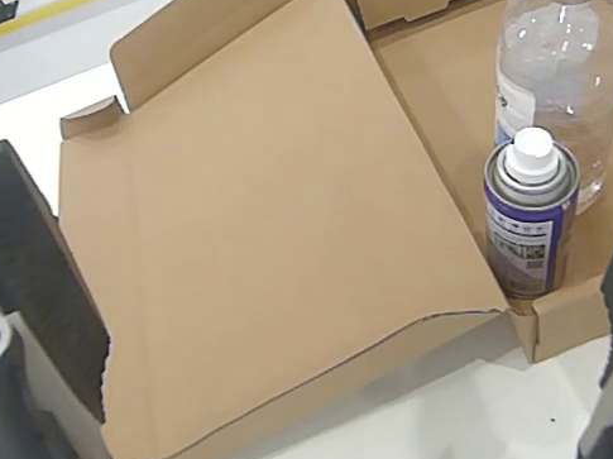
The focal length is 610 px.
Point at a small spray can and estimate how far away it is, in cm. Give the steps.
Position in the image: (531, 213)
Opposite edges: (485, 213), (575, 213)
Size in pixels = 575 - 485 = 90 px
Real size ≈ 4.2 cm
Depth = focal length * real size / size in pixels = 610 * 4.2 / 90 = 28.5 cm
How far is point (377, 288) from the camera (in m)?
0.313
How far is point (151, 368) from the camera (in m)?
0.361
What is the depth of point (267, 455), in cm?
32.4
